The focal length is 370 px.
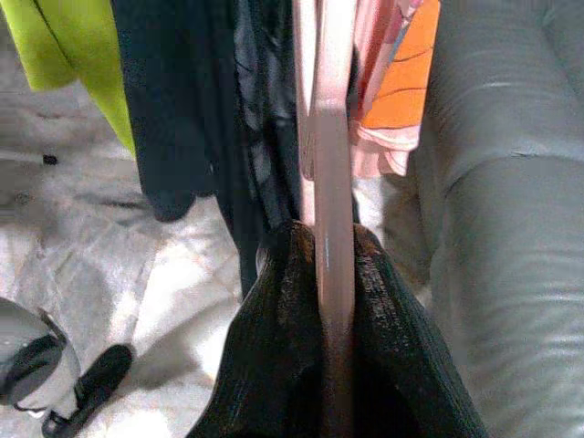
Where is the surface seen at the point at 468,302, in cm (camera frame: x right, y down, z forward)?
(22.9, 11.4, 46.7)

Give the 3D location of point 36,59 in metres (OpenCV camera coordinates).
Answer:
(-0.354, -0.215, 0.516)

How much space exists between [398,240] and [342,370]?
863 mm

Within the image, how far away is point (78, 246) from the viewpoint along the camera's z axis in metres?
0.884

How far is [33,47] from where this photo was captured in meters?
0.509

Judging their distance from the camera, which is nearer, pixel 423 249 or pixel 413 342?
pixel 413 342

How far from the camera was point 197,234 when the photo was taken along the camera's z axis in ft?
2.969

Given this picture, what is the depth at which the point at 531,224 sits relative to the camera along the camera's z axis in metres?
0.446

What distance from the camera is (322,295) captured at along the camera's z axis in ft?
0.213

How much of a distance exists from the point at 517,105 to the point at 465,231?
21.5 centimetres

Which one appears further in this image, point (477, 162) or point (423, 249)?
point (423, 249)

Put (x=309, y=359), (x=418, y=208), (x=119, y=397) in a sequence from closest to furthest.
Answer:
(x=309, y=359), (x=119, y=397), (x=418, y=208)

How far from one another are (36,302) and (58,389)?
43.7 centimetres

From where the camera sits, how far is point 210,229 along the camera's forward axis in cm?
91.2

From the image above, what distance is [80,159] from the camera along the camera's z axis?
1018 mm

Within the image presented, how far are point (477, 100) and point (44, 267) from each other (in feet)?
3.148

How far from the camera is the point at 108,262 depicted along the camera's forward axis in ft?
2.840

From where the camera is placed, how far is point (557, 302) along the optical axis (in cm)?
39.7

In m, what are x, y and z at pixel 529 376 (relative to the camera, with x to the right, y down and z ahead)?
(0.245, 0.166, 0.371)

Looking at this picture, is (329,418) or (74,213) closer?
(329,418)

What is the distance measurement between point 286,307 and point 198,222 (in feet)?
2.915

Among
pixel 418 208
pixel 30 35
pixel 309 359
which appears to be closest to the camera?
pixel 309 359

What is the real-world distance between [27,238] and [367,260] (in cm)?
104.9
